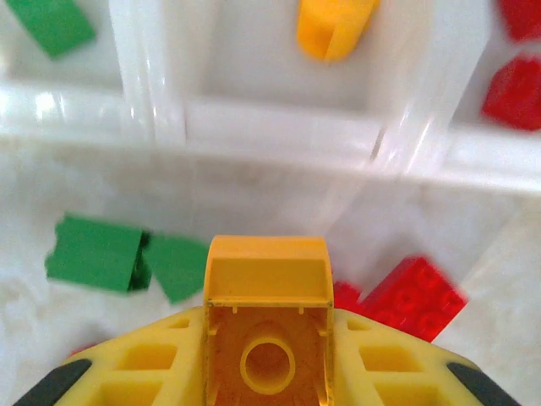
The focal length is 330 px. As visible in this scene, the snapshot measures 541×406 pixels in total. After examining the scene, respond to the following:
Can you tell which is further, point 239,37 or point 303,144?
point 239,37

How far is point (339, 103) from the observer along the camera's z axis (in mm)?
199

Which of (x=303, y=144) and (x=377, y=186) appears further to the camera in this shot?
(x=377, y=186)

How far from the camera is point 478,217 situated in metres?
0.19

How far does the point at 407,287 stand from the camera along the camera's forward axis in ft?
0.53

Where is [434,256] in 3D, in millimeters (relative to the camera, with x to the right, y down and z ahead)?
(95, 29, 186)

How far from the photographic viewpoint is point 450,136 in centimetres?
14.7

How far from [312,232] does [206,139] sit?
0.08 meters

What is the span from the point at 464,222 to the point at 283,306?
0.514 feet

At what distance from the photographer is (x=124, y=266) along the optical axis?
5.97 inches

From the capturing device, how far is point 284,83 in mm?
202

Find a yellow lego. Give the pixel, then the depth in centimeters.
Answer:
(268, 271), 8.3 centimeters

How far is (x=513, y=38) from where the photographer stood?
0.20 metres

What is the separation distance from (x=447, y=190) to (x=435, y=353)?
15.0 centimetres

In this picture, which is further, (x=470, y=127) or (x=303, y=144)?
(x=470, y=127)

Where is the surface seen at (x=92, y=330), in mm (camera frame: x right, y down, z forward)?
(-92, 67, 176)

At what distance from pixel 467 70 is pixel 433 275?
0.307 feet

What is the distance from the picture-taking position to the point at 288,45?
207 mm
